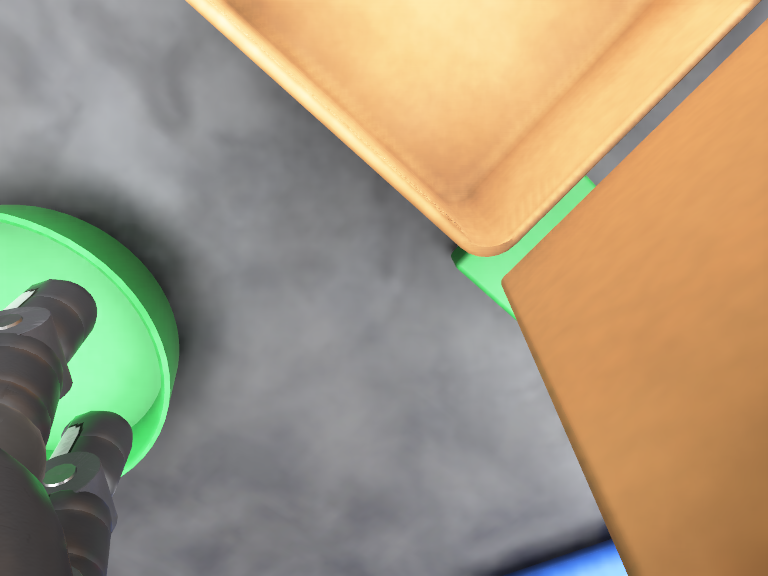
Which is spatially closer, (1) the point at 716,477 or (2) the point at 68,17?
(1) the point at 716,477

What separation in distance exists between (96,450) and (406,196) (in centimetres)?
9.5

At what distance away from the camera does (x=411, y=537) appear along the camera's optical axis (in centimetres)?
25.0

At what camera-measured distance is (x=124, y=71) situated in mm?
172

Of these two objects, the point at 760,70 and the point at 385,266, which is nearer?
the point at 760,70

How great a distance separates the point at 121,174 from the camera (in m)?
0.18

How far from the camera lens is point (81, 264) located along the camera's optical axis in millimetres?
186

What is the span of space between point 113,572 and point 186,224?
175 mm

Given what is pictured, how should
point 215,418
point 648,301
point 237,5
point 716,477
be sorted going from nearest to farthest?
1. point 716,477
2. point 648,301
3. point 237,5
4. point 215,418

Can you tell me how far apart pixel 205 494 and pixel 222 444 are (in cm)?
2.8

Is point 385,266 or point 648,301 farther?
point 385,266

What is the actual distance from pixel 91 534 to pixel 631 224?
11.6cm

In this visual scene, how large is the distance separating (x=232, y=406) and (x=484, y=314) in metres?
0.11

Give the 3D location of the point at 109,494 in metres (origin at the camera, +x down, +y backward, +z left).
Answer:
(0.047, -0.122, 0.062)

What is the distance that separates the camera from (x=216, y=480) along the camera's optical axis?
0.764 ft

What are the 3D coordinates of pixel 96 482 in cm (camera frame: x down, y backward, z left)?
(4.2, -11.6, 6.2)

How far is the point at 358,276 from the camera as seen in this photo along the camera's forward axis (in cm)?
20.1

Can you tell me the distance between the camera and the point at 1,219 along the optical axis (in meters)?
0.16

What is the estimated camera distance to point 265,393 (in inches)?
8.58

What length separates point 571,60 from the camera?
0.17m

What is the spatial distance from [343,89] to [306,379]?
0.366ft

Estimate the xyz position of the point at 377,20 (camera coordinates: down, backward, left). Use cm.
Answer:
(-8.4, -16.7, 0.2)

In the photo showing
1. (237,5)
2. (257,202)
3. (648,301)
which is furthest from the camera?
(257,202)
